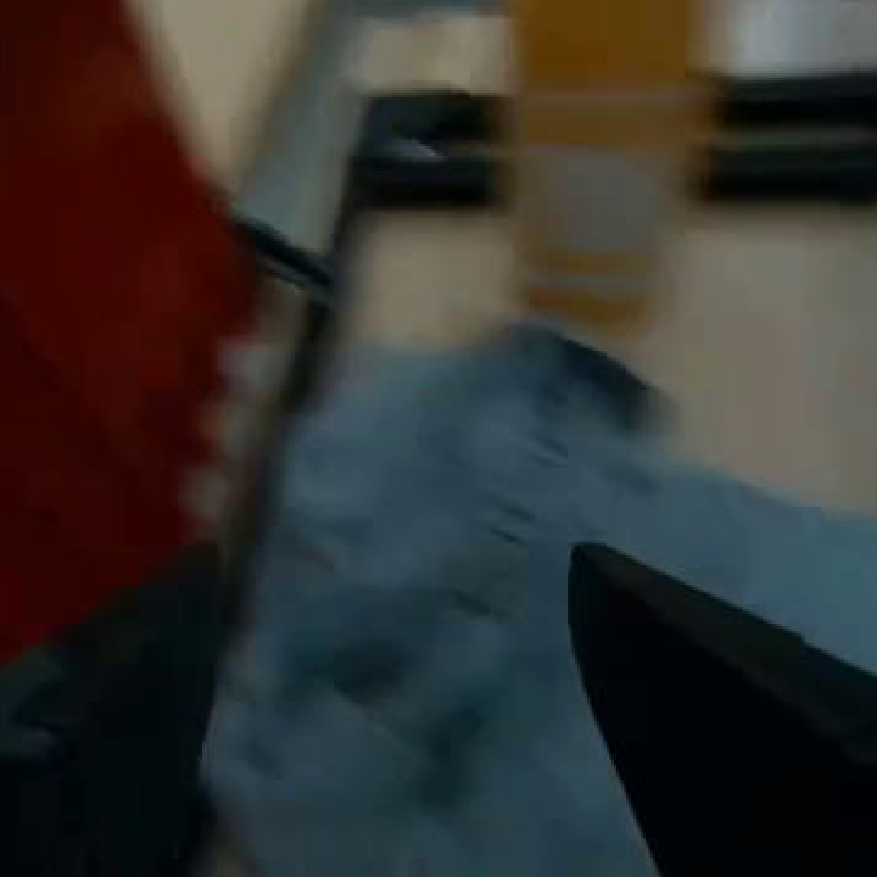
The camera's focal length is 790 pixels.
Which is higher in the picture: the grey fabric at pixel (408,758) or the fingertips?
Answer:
the fingertips
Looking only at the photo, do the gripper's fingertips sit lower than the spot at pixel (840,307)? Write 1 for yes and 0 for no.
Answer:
1
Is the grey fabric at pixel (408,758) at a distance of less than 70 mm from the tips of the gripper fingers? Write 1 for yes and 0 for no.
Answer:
0
